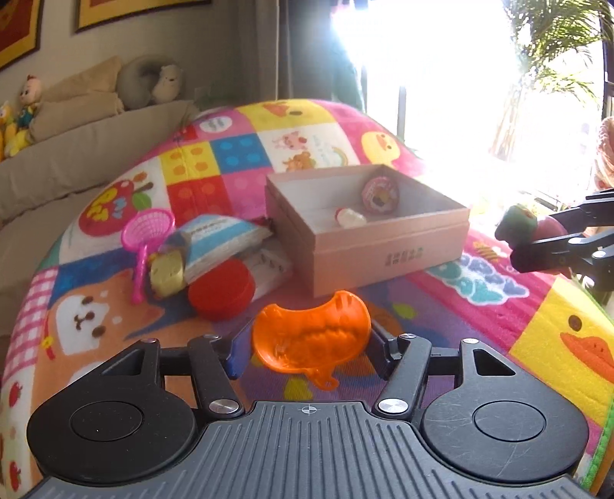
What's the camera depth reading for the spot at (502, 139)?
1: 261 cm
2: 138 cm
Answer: 2
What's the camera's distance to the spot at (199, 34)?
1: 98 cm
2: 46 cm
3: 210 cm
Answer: 1
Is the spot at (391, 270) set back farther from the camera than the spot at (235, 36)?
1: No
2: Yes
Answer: 1
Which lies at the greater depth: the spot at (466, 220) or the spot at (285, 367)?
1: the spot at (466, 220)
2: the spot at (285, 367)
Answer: 1
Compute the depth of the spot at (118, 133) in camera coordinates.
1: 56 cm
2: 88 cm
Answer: 2
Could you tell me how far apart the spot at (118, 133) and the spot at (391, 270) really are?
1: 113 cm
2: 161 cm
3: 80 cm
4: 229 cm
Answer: 1
